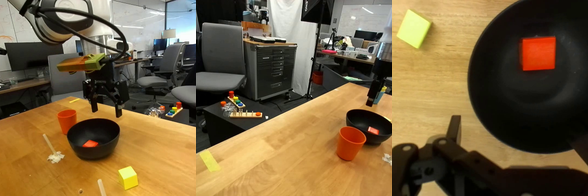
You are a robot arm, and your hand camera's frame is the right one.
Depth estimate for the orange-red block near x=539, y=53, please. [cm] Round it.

around 23 cm

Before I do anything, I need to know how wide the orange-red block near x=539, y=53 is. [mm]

around 39 mm

